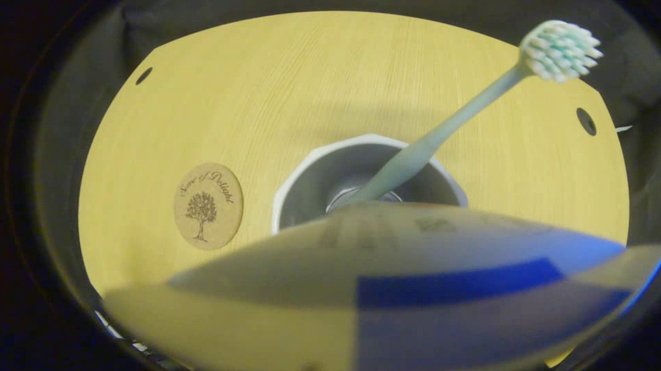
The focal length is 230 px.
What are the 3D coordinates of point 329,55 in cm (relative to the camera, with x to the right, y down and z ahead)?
(-0.8, -17.2, 21.7)

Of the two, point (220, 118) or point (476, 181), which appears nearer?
point (476, 181)

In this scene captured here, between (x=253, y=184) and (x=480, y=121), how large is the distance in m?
0.23

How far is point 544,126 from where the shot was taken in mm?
158

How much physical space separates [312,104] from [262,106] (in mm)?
56

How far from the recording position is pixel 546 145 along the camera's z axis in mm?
153

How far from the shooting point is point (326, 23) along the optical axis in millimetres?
242

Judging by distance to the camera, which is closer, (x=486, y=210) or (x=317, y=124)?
(x=486, y=210)

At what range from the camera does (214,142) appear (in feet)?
0.69

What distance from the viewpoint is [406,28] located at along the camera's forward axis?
0.22 meters

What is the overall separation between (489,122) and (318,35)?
249 millimetres

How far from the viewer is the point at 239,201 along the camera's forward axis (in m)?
0.19

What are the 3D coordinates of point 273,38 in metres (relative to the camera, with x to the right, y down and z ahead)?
(-0.095, -0.237, 0.246)

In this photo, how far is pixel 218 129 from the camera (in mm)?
215

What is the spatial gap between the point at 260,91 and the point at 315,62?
2.88 inches

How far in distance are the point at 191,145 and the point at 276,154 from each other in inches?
4.70

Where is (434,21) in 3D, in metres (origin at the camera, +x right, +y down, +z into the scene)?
(0.144, -0.291, 0.220)

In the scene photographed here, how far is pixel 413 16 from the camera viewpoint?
228 millimetres

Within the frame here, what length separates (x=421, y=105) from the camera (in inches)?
7.22

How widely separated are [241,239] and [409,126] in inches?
7.41

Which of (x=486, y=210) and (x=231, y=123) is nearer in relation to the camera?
(x=486, y=210)
